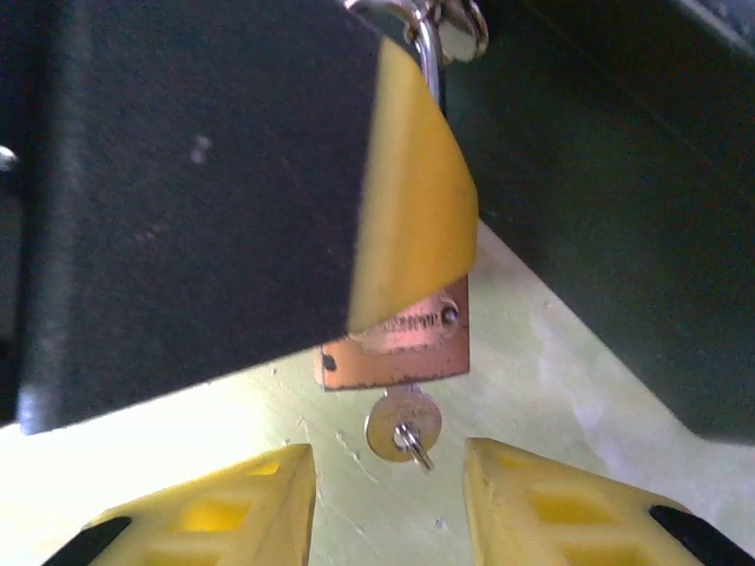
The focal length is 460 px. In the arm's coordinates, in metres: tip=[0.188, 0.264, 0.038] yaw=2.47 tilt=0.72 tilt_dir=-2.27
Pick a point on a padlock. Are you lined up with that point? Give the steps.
Padlock: at (395, 347)
Where the gripper would land if it went straight down: (388, 459)
Error right in the picture: about 0.002 m
Error up in the picture: about 0.020 m
Picture right, in the arm's axes = (cos(yaw), sin(yaw)) = (cos(2.47), sin(2.47)) = (-0.783, 0.622)
Picture up, in the arm's axes = (-sin(yaw), cos(yaw)) = (-0.622, -0.783)
Move = error right * picture right + error up * picture up = 0.002 * (-0.783, 0.622) + 0.020 * (-0.622, -0.783) = (-0.014, -0.014) m
New position = tip + move = (0.188, 0.264) + (-0.014, -0.014) = (0.174, 0.250) m
Length of the move = sqrt((-0.014)^2 + (-0.014)^2) = 0.01980 m
Lined up (within 0.02 m)? 0.01980 < 0.02, so yes
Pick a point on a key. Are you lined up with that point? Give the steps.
Key: at (404, 426)
Where the gripper would land if it went straight down: (388, 459)
Error right in the picture: about 0.004 m
Error up in the picture: about 0.007 m
Picture right, in the arm's axes = (cos(yaw), sin(yaw)) = (cos(2.47), sin(2.47)) = (-0.783, 0.622)
Picture up, in the arm's axes = (-sin(yaw), cos(yaw)) = (-0.622, -0.783)
Move = error right * picture right + error up * picture up = 0.004 * (-0.783, 0.622) + 0.007 * (-0.622, -0.783) = (-0.007, -0.003) m
New position = tip + move = (0.188, 0.264) + (-0.007, -0.003) = (0.181, 0.261) m
Length of the move = sqrt((-0.007)^2 + (-0.003)^2) = 0.008 m
Lined up (within 0.02 m)? 0.008 < 0.02, so yes
